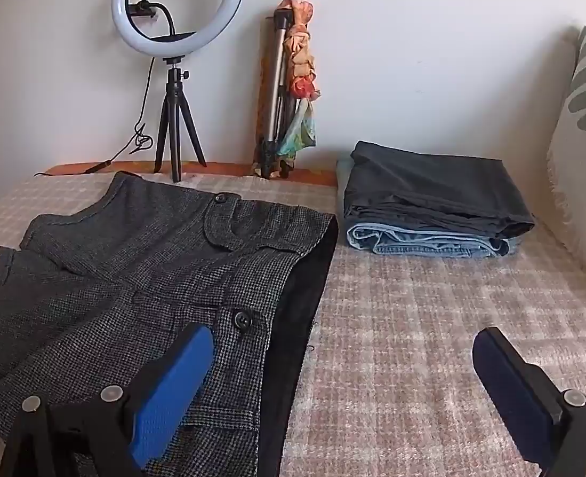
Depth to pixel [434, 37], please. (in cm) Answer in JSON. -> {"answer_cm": 46.2}
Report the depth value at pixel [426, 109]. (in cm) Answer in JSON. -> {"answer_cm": 53.7}
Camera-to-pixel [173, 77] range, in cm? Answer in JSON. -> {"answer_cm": 51.3}
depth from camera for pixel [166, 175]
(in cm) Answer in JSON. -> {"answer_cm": 58.1}
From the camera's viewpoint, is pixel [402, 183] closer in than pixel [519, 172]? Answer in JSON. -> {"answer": true}
